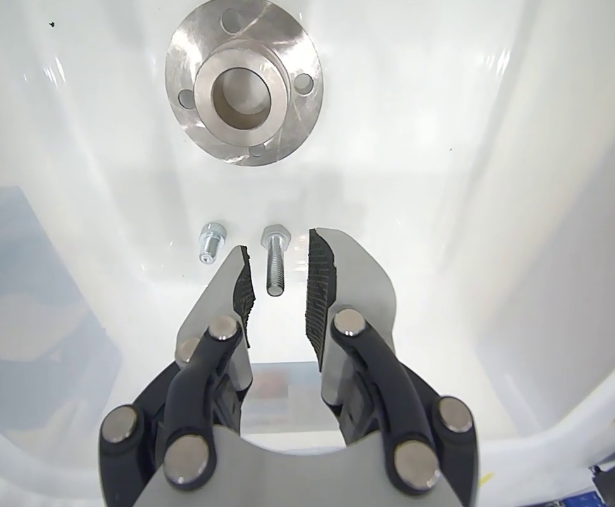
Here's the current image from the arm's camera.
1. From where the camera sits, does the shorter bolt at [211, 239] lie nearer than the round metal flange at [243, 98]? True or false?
false
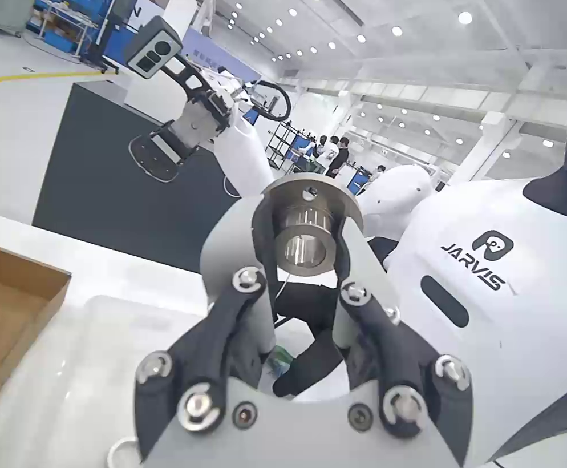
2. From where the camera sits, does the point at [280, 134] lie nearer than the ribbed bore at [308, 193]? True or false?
false
